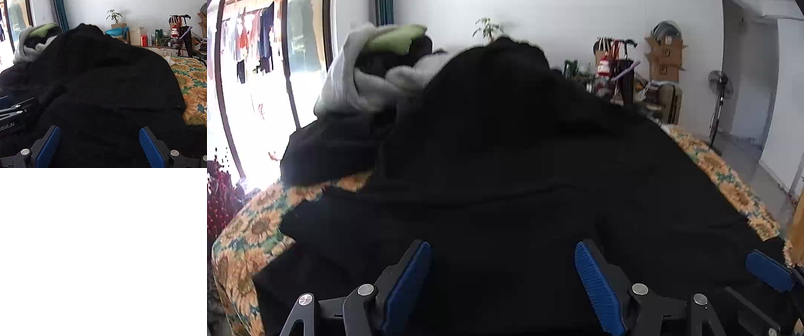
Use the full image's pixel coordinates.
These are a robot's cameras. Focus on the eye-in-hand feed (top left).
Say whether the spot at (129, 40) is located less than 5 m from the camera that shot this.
Yep

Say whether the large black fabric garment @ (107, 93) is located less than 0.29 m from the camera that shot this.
Yep

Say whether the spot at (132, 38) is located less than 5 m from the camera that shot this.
Yep

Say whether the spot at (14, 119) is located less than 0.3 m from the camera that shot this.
Yep

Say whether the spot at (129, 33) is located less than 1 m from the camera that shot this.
Nope

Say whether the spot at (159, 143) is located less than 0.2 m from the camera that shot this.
Yep

